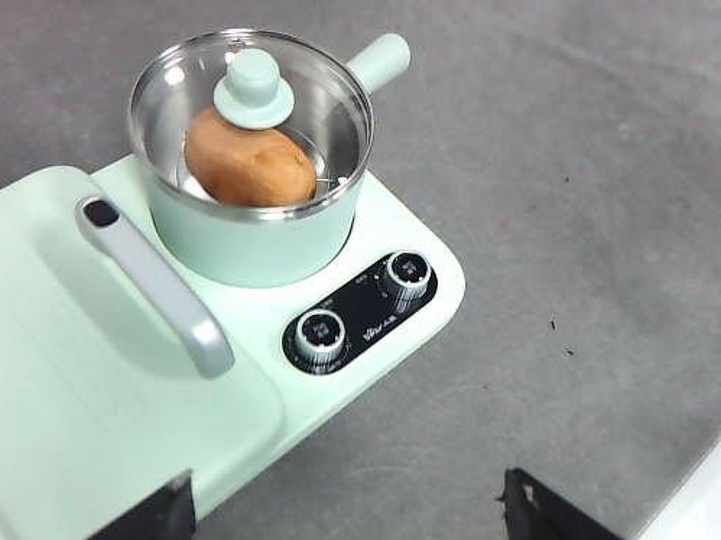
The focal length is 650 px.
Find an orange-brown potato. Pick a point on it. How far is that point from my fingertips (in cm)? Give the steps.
Where the fingertips would meet: pixel (355, 493), depth ≈ 12.3 cm
Orange-brown potato: pixel (244, 168), depth ≈ 42.1 cm
Forward = object depth − fingertip depth = 42.1 − 12.3 = 29.8 cm
Right of the fingertips ≈ -6.9 cm
Down from the fingertips ≈ -13.7 cm
Total distance = √(forward² + right² + down²) = √(29.8² + (-6.9)² + (-13.7)²) = 33.5 cm
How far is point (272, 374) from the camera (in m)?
0.444
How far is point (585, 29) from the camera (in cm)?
73.7
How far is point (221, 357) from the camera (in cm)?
39.0
